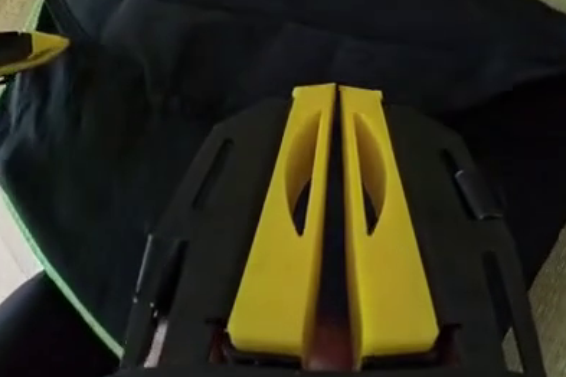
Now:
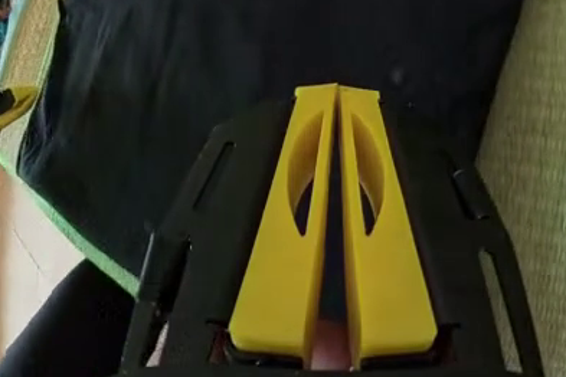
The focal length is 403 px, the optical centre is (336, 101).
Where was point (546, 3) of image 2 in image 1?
out of view
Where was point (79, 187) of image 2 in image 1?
[47, 193]
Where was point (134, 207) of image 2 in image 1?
[107, 240]
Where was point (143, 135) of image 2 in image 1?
[125, 159]
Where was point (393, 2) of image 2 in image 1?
[451, 102]
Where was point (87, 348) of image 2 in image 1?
[40, 367]
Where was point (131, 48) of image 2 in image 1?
[124, 49]
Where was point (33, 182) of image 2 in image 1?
out of view
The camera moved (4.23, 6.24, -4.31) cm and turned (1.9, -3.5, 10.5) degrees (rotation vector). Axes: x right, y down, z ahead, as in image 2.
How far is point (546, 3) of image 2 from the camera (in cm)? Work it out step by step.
Match in image 1: out of view, so can't triangulate
Estimated depth ≈ 22.7 cm
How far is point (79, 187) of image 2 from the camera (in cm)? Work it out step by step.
Match in image 1: (47, 193)
Lens distortion: too large to triangulate
Estimated depth ≈ 42.7 cm
